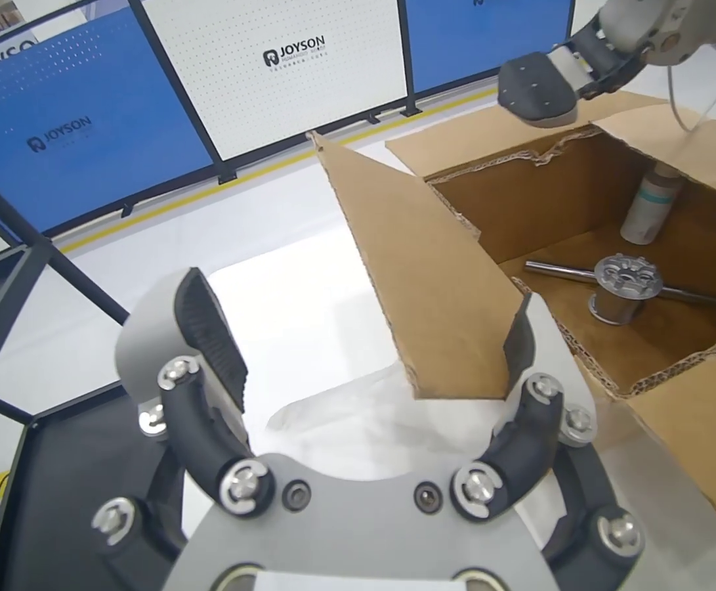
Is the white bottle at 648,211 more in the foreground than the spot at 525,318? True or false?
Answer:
false
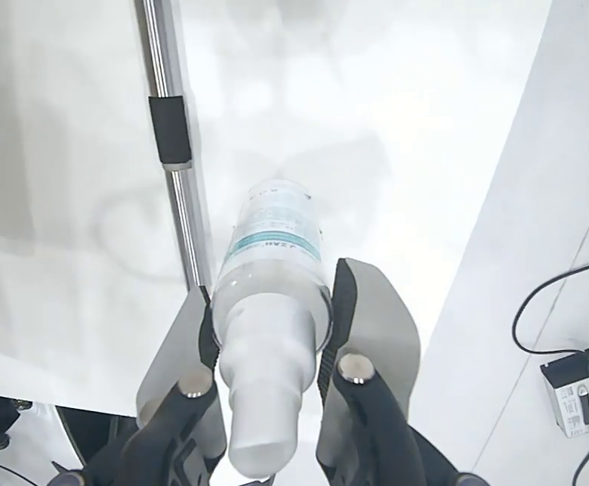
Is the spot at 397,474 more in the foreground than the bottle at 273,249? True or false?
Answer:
true
